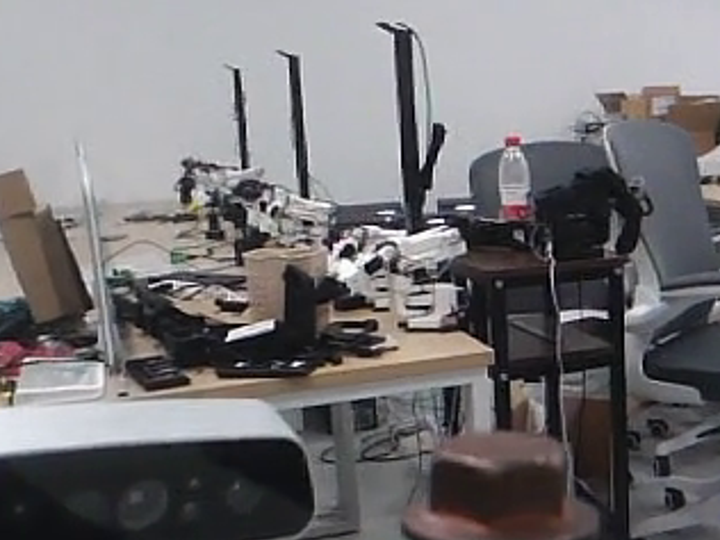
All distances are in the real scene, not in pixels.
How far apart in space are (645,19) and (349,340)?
2988 mm

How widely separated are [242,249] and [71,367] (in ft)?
3.745

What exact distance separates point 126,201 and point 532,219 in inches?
93.36

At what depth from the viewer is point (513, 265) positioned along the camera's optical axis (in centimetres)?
205.2

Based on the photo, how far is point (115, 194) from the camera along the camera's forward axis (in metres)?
4.176

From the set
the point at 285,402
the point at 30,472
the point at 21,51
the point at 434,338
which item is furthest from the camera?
the point at 21,51

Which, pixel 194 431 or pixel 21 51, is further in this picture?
pixel 21 51

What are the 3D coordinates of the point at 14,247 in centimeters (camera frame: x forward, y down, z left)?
(215.5, -3.9, 62.6)

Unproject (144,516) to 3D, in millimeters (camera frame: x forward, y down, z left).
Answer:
(207, 45, 39)

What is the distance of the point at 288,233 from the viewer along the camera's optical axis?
2.920 m

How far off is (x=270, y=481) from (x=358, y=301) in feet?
6.227

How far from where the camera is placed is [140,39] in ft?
13.478

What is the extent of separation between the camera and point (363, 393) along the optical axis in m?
1.792

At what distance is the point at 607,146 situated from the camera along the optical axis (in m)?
2.418

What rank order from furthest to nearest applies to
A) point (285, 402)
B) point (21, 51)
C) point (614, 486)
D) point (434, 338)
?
point (21, 51), point (614, 486), point (434, 338), point (285, 402)

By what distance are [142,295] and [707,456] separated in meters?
1.664

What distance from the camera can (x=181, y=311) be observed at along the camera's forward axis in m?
2.134

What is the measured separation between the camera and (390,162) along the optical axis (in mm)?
4333

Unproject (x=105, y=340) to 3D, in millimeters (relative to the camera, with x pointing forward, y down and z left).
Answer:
(1947, 121, 423)

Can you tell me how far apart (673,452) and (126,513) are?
9.711 ft

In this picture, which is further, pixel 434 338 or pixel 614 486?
pixel 614 486

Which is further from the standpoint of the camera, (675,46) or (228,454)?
(675,46)

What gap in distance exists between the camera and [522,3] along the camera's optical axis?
4.319 m
